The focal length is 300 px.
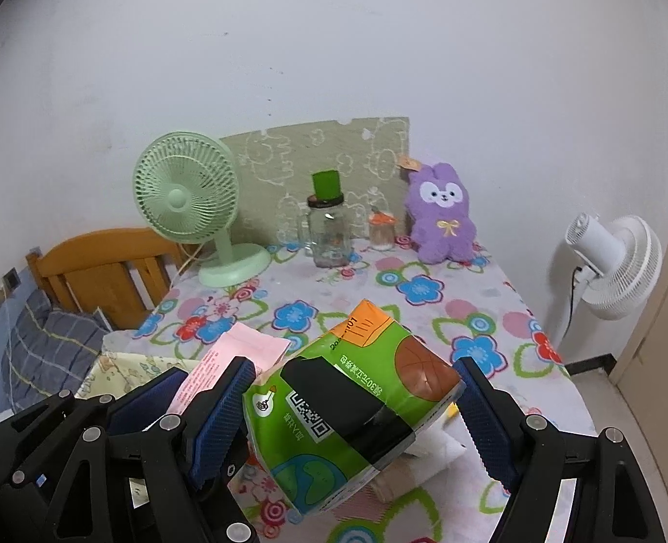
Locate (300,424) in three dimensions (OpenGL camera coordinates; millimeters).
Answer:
(-12, -51, -90)

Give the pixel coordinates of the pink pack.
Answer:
[239, 352]

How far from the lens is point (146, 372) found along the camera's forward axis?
11.29 inches

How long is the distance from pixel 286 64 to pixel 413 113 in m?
0.298

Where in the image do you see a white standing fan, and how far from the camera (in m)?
(608, 265), 0.494 m

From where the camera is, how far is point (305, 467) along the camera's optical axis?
0.079 metres

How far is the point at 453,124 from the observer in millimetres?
569

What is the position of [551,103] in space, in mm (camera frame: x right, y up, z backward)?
(516, 418, -495)

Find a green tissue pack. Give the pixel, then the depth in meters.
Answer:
[351, 415], 0.088 meters

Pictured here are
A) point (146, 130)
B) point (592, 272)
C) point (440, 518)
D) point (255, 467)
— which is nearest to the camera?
point (440, 518)

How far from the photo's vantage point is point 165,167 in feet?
1.407

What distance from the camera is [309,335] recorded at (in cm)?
43.6

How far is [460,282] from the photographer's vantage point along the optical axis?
1.669 ft

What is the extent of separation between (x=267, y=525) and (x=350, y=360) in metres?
0.237

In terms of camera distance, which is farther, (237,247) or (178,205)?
(237,247)

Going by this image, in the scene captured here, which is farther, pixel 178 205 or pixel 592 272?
pixel 592 272

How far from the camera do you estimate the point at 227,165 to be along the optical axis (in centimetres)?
45.6

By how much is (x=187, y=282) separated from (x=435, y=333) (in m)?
0.537

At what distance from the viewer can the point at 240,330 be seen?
0.159 m

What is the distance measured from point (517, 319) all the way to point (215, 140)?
56.3cm
